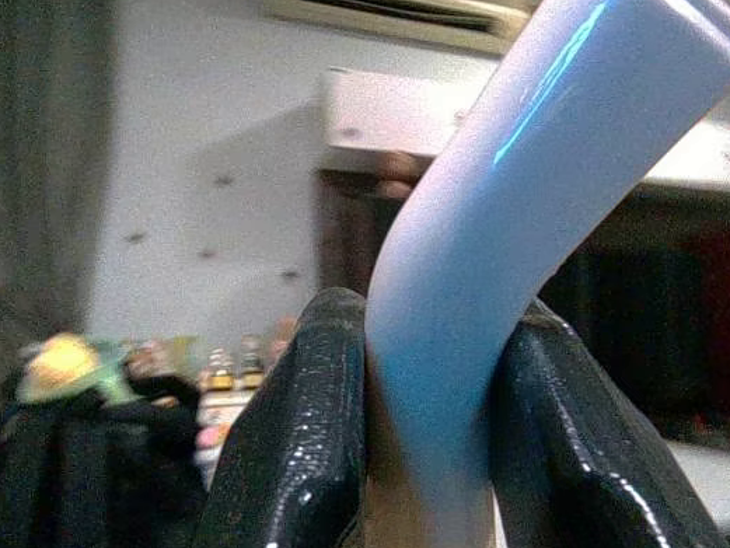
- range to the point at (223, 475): 62mm
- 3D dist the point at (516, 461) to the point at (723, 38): 57mm
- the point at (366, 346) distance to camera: 78mm
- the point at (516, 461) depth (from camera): 70mm
